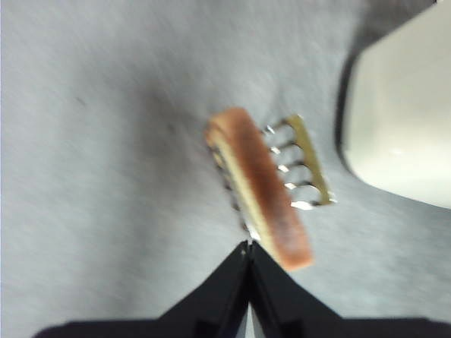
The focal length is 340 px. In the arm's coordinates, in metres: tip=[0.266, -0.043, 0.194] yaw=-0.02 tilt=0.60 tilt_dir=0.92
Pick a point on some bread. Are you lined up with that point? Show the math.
Bread: pixel (262, 191)
Where the gripper would land if lowered straight down: (170, 241)
Gap right in the picture ≈ 0.035 m
Gap up in the picture ≈ 0.034 m
Picture right, in the arm's axes = (cos(yaw), sin(yaw)) = (cos(-0.02), sin(-0.02)) = (1.000, -0.020)
Picture up, in the arm's axes = (-sin(yaw), cos(yaw)) = (0.020, 1.000)
Move = gap right × picture right + gap up × picture up = 0.035 × (1.000, -0.020) + 0.034 × (0.020, 1.000) = (0.036, 0.033) m
Goal = tip + move = (0.266, -0.043) + (0.036, 0.033) = (0.302, -0.010) m
Length of the move = √(0.036² + 0.033²) = 0.049 m
Lined up (within 0.02 m)? 0.049 ≥ 0.02, so no
